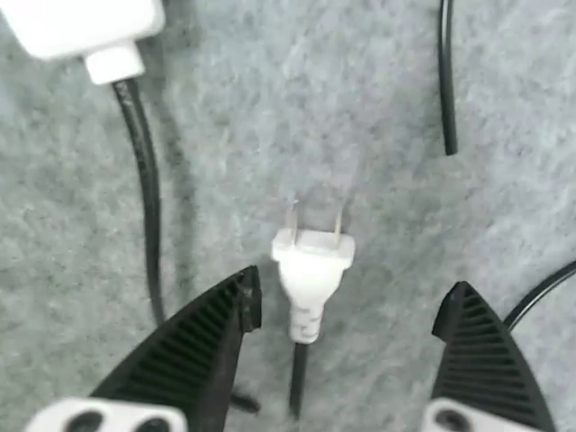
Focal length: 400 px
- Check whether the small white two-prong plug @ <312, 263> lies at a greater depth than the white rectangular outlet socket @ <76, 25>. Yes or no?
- yes
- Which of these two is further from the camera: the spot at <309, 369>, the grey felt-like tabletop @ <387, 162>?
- the spot at <309, 369>
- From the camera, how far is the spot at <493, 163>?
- 13.3 centimetres
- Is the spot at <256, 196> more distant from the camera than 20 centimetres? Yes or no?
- no
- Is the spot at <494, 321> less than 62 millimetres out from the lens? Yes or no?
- no
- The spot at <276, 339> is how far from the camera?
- 14.5 centimetres
